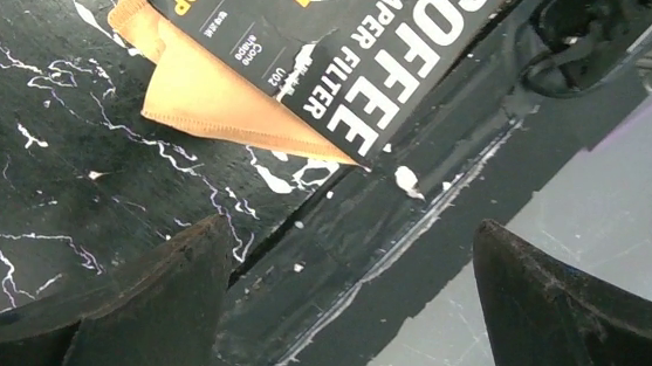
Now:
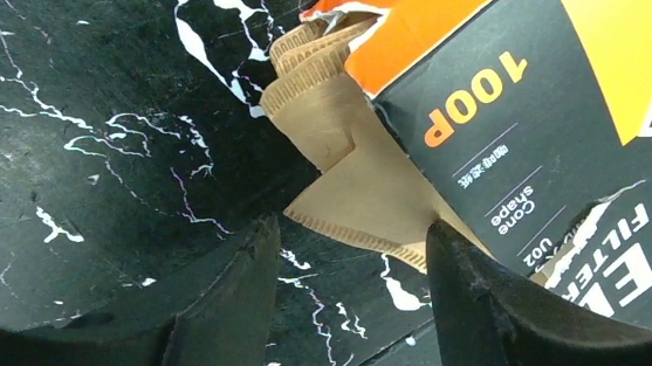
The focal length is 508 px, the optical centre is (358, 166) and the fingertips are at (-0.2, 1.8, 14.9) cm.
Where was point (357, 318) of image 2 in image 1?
[245, 201]
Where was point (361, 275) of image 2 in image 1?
[236, 164]
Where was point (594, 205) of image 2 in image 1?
[303, 45]
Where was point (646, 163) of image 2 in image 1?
[330, 18]
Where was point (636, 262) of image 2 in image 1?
[370, 91]
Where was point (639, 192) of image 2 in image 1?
[337, 37]
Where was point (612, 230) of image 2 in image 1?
[331, 64]
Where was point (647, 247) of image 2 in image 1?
[373, 79]
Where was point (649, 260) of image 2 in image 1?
[380, 90]
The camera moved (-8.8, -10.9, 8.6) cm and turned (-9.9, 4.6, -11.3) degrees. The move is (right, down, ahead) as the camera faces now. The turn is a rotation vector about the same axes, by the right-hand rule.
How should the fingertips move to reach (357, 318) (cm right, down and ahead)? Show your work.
Match in image 1: (245, 201)
Lens distortion: small
Without the rotation = (245, 201) rotated by (9.9, -4.6, 11.3) degrees = (204, 86)
Shift in y = 86 − 318 = -232 px
Pixels from centre = 86 − 166 = -80 px
Depth = (focal length × move down − pixels from centre × move ahead) / shift = (508 × (-10.9) − (-80) × 8.6) / (-232) = (-5537.2 − (-688)) / (-232) = -4849.2 / (-232) = 20.9 cm
Right of the camera = (x − centre x) × depth / focal length = (357 − 358) × 20.9 / 508 = 0.0 cm
Down from the camera = (y − centre y) × depth / focal length = (318 − 166) × 20.9 / 508 = 6.3 cm
From the fingertips = (right, down, depth) − fingertips = (0.0, 6.3, 20.9) − (-0.2, 1.8, 14.9) = (0.2, 4.5, 6.0) cm
Is that point where the fingertips would close? no
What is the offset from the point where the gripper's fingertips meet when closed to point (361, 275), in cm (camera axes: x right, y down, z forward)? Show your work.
Match in image 1: (236, 164)
Lens distortion: small
Without the rotation = (236, 164) rotated by (9.9, -4.6, 11.3) degrees = (201, 45)
Shift in y = 45 − 275 = -230 px
Pixels from centre = 45 − 166 = -121 px
Depth = (focal length × move down − pixels from centre × move ahead) / shift = (508 × (-10.9) − (-121) × 8.6) / (-230) = (-5537.2 − (-1040.6)) / (-230) = -4496.6 / (-230) = 19.6 cm
Right of the camera = (x − centre x) × depth / focal length = (361 − 358) × 19.6 / 508 = 0.1 cm
Down from the camera = (y − centre y) × depth / focal length = (275 − 166) × 19.6 / 508 = 4.2 cm
From the fingertips = (right, down, depth) − fingertips = (0.1, 4.2, 19.6) − (-0.2, 1.8, 14.9) = (0.3, 2.4, 4.7) cm
Is that point where the fingertips would close? no
